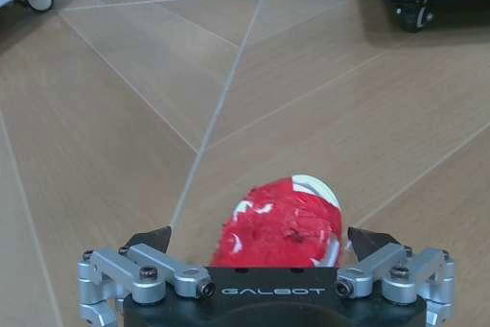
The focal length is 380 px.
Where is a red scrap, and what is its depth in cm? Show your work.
Location: (280, 228)
Endpoints: (227, 221), (342, 221)
Span in pixels = 342 − 227 = 115 px
True span ≈ 6.8 cm
Depth = focal length × true span ÷ span in pixels = 380 × 6.8 ÷ 115 = 22.5 cm
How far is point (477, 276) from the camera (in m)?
0.210
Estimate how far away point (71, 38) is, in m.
0.585
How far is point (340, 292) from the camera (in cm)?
12.4
